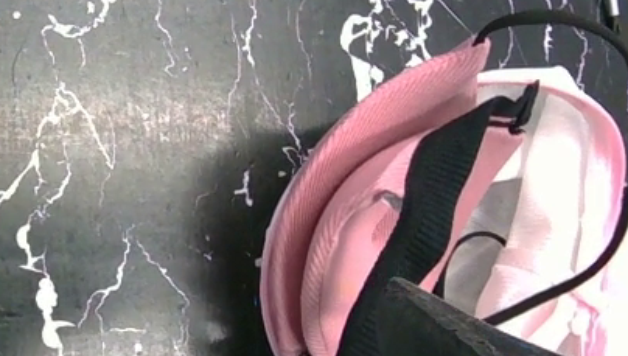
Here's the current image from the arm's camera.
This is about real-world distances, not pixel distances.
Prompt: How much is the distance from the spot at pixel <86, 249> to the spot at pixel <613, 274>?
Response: approximately 9.5 inches

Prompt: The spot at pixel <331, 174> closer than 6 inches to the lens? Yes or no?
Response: no

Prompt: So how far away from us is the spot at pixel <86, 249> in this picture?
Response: approximately 10.6 inches

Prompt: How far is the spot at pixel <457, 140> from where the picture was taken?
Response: approximately 9.4 inches

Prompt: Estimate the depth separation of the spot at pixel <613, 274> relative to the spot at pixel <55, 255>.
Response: approximately 2.9 inches

